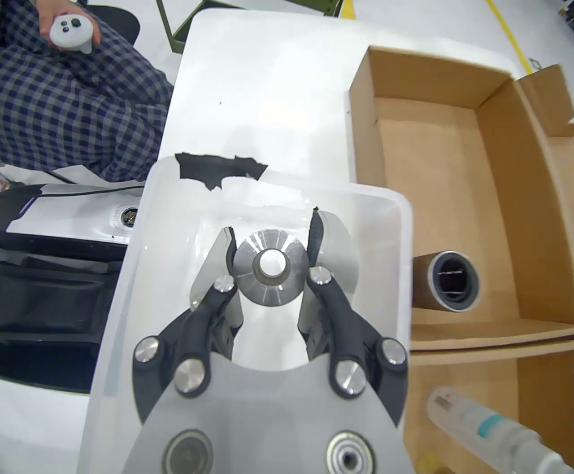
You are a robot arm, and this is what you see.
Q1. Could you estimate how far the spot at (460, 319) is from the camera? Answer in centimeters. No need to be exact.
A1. ~23 centimeters

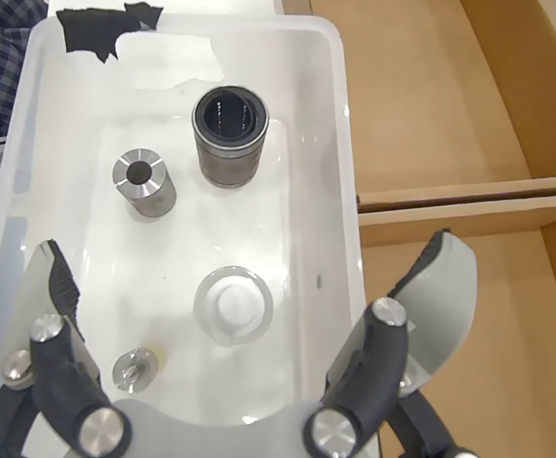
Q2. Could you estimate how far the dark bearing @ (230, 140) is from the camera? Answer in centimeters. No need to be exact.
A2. ~20 centimeters

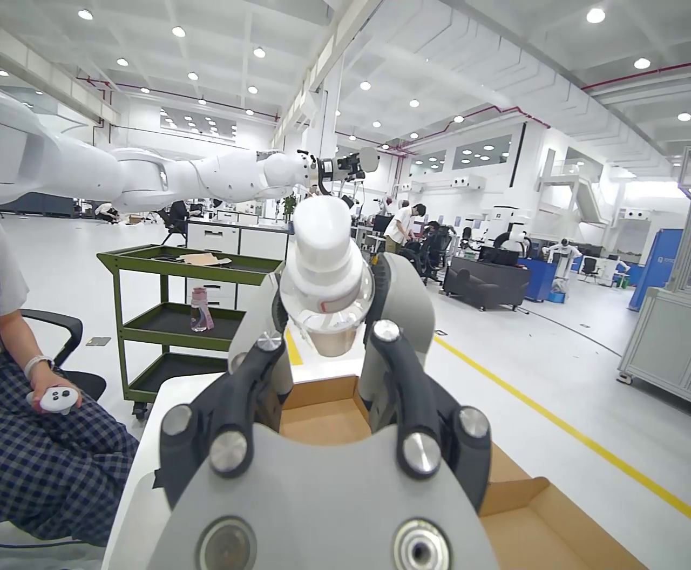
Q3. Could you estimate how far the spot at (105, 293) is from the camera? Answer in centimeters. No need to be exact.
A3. ~226 centimeters

